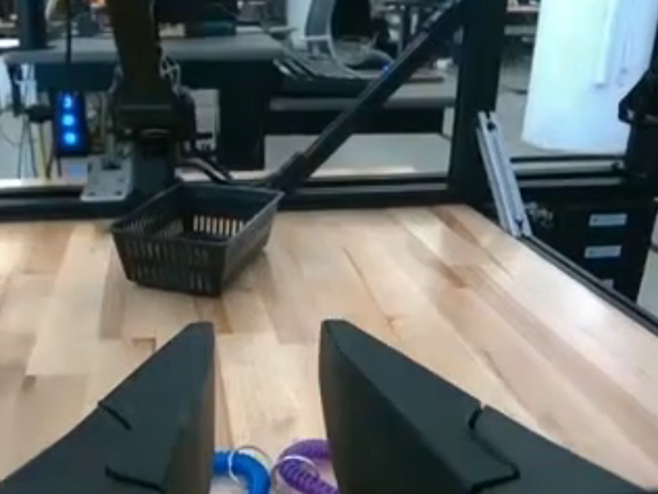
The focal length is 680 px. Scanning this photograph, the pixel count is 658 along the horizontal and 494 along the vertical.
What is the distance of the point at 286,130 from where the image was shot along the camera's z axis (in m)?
1.140

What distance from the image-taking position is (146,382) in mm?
79

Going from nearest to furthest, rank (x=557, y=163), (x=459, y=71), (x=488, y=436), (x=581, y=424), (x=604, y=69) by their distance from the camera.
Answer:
(x=488, y=436) < (x=581, y=424) < (x=459, y=71) < (x=557, y=163) < (x=604, y=69)

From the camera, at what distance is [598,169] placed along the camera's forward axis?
0.917 metres

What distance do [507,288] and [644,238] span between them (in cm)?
36.8

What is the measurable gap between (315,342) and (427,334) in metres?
0.084

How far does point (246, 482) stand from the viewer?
0.348 m

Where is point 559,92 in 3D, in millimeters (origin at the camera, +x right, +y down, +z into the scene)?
(1245, -858, 3979)

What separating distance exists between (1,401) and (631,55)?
4.146m

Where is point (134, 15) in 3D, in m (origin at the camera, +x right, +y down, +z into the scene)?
(-0.177, -0.211, 0.590)

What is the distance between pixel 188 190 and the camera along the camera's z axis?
0.726m

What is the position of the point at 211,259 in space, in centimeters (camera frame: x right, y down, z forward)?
(-9.7, 1.0, 54.5)

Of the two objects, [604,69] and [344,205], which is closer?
[344,205]

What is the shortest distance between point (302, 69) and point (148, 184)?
1.665 ft

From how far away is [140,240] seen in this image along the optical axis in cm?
56.0

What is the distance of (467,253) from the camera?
68.0 cm

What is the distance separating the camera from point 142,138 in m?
0.724

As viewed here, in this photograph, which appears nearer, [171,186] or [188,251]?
[188,251]

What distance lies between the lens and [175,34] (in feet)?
4.171

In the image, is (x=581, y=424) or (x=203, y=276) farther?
(x=203, y=276)

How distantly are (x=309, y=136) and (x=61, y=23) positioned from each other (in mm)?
483

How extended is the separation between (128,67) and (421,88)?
26.73 inches

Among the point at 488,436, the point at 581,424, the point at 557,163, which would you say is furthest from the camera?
the point at 557,163
